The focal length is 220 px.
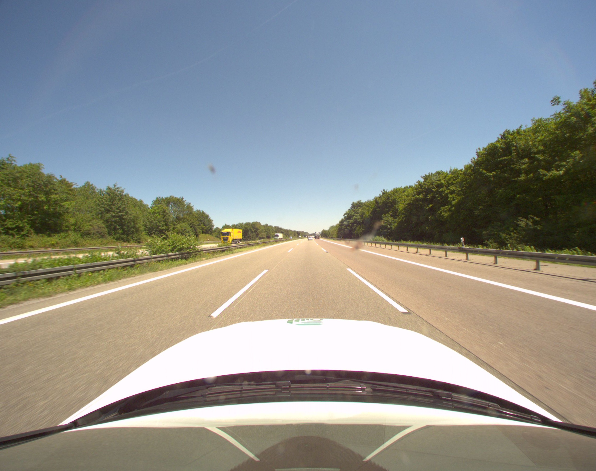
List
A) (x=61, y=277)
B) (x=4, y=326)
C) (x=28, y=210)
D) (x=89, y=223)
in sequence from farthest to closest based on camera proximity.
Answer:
1. (x=89, y=223)
2. (x=28, y=210)
3. (x=61, y=277)
4. (x=4, y=326)

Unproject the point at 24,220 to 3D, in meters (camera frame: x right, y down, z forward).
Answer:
(-30.96, -1.46, 24.82)

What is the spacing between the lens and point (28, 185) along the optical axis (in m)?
25.0

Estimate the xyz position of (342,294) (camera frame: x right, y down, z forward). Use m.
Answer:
(1.04, 1.54, 5.77)

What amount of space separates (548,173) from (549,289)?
17.9 m

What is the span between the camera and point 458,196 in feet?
85.4

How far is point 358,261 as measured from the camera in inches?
530

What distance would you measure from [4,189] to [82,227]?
10.3 meters

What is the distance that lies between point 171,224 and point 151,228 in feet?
13.1

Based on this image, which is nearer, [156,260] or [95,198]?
[156,260]

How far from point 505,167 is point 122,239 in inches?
2116

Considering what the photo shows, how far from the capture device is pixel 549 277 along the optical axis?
7.66 m

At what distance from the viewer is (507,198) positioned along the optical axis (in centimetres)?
2099

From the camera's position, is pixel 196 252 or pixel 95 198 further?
pixel 95 198

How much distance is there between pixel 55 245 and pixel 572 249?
1905 inches

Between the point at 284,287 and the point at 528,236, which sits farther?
the point at 528,236

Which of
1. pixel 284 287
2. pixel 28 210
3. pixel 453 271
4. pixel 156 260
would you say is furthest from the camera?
pixel 28 210

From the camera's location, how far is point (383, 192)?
5882 cm

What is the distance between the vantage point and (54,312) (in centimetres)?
465

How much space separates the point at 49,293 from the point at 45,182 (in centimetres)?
3174

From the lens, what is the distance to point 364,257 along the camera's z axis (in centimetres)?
1556

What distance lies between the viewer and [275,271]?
9.75 metres

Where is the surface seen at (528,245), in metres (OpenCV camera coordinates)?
(16.78, 0.85, 16.51)
